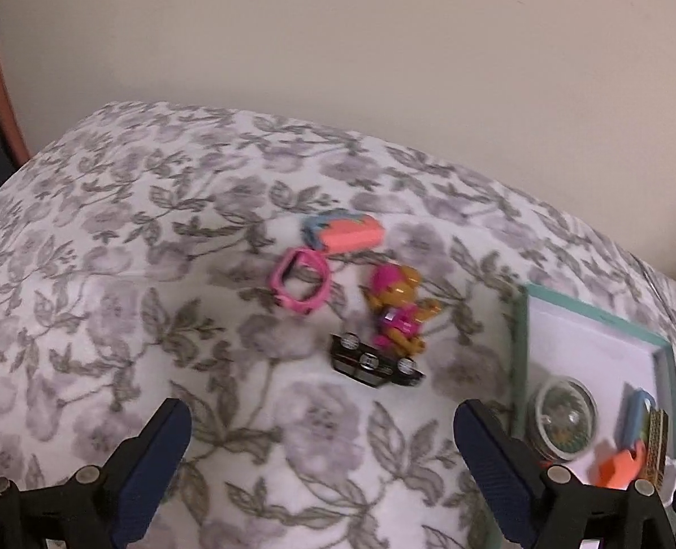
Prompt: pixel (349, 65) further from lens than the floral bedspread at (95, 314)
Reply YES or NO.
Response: YES.

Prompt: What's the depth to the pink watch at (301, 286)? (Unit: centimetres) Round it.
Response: 31

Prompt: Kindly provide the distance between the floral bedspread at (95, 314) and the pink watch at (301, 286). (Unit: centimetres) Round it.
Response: 20

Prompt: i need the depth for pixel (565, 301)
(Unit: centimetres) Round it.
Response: 29

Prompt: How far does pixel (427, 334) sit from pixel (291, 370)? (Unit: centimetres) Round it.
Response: 12

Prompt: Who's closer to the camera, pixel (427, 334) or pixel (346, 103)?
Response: pixel (427, 334)

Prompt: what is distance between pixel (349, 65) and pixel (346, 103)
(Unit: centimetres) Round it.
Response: 6

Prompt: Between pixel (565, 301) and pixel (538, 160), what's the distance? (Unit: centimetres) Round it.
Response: 22

